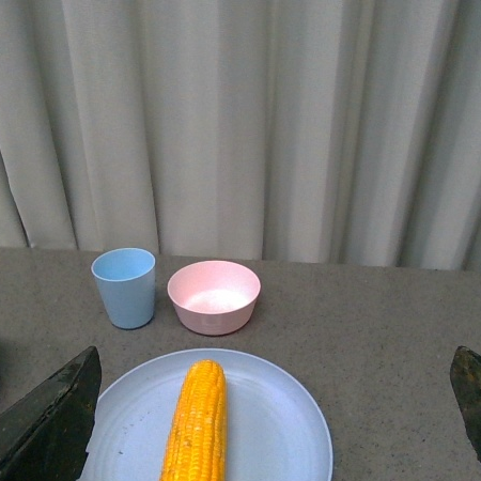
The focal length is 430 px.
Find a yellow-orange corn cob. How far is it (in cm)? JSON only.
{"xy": [192, 475], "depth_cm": 32.0}
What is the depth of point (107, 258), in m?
0.56
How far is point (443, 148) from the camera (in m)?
0.63
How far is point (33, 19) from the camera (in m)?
0.56
